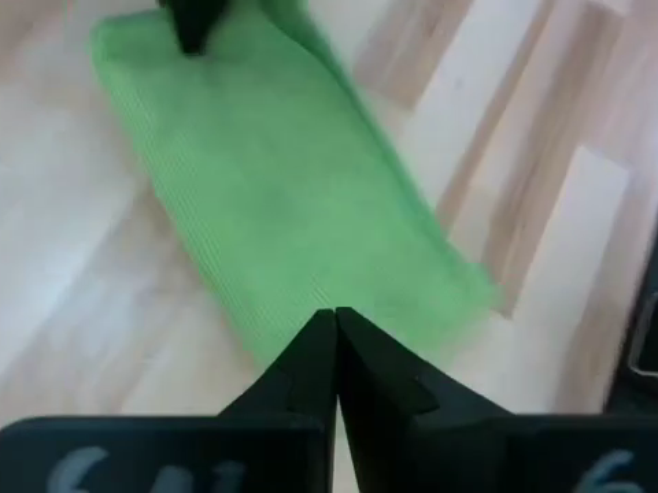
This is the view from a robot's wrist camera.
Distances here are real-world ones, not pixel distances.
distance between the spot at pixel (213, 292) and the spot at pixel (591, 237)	20 cm
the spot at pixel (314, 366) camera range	7 cm
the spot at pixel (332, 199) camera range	21 cm
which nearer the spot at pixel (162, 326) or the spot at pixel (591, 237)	the spot at pixel (162, 326)
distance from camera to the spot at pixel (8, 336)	17 cm
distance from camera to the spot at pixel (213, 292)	19 cm
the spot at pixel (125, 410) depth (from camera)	17 cm
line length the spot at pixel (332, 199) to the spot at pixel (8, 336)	15 cm
